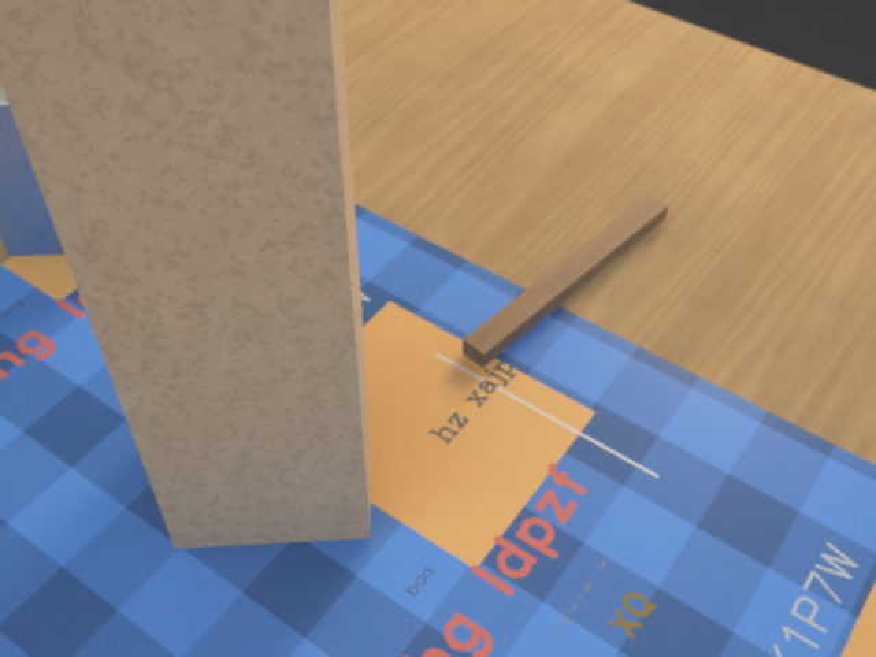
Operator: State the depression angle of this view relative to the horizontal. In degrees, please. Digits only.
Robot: 48
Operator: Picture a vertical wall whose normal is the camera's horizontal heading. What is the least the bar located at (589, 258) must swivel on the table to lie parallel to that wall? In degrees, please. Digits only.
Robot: 46
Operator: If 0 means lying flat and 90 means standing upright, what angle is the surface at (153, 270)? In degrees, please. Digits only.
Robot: 90
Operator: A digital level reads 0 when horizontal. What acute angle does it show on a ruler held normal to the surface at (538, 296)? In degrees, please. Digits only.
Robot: 90
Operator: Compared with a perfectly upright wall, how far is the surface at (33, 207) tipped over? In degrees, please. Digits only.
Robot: 0
